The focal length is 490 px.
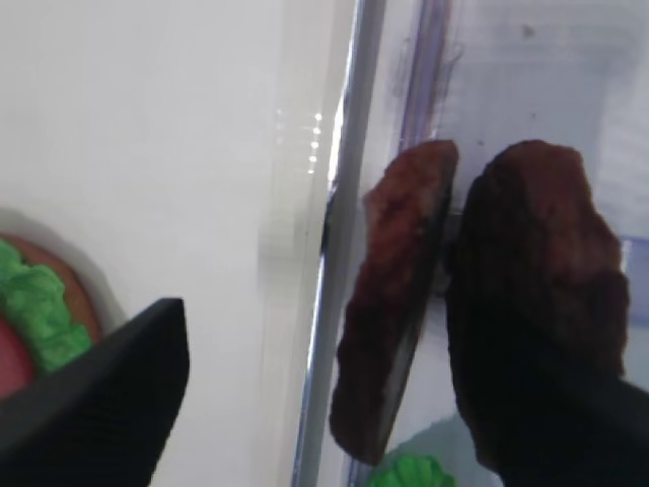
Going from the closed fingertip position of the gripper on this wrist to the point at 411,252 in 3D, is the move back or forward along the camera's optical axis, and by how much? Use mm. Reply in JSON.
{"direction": "back", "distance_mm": 18}

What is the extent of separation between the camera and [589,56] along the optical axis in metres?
0.176

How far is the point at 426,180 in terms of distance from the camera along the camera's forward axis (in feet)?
0.375

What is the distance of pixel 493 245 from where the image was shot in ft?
0.420

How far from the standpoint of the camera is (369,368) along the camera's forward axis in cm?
10.8

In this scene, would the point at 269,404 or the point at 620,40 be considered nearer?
the point at 620,40

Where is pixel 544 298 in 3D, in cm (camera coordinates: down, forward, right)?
(1.5, 10.3, 4.5)

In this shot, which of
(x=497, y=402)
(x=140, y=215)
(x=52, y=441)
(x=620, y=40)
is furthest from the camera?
(x=140, y=215)

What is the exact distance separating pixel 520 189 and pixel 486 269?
25 mm

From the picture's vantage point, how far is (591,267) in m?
0.100

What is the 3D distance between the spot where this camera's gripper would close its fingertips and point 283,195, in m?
0.083

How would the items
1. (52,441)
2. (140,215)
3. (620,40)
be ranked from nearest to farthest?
(52,441), (620,40), (140,215)

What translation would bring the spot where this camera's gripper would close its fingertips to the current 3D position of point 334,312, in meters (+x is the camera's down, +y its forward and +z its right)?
(0.010, 0.081, 0.003)

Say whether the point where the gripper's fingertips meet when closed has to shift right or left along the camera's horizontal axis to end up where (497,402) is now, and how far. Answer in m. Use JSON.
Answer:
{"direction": "right", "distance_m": 0.035}

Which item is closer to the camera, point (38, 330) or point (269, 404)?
point (38, 330)

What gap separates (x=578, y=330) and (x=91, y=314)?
179 millimetres

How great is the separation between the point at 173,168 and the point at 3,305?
0.274ft

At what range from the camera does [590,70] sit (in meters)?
0.177

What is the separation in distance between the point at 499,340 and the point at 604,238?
0.102ft

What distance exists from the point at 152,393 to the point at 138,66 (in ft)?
0.443

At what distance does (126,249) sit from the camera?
0.204 meters

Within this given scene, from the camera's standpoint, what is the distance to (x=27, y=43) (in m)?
0.191

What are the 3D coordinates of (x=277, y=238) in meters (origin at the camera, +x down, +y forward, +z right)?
(0.004, 0.198, -0.020)

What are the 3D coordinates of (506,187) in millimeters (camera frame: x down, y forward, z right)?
(-10, 123, 44)

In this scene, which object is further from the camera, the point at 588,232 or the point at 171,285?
the point at 171,285

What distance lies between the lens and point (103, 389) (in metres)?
0.080
